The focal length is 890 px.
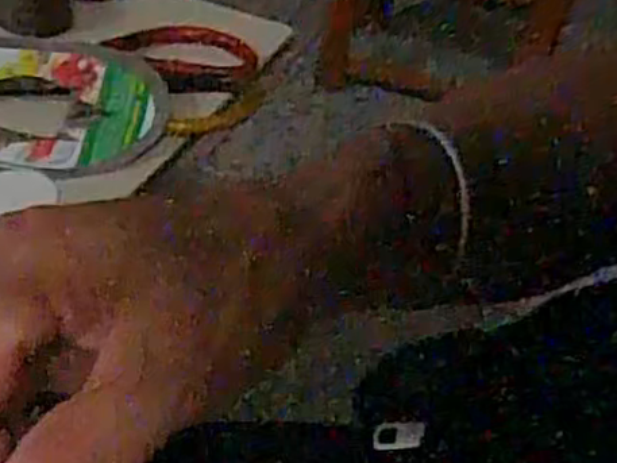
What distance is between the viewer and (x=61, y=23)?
609 mm

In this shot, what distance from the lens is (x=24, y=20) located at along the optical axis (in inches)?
23.60

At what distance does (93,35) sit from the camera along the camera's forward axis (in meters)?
0.62

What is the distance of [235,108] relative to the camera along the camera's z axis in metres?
0.52

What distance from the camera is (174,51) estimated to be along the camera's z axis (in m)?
0.55

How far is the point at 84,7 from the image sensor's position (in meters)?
0.60

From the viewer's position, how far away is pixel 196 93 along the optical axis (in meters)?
0.52

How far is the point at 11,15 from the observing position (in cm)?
59.4

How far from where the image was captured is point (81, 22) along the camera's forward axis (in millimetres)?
612
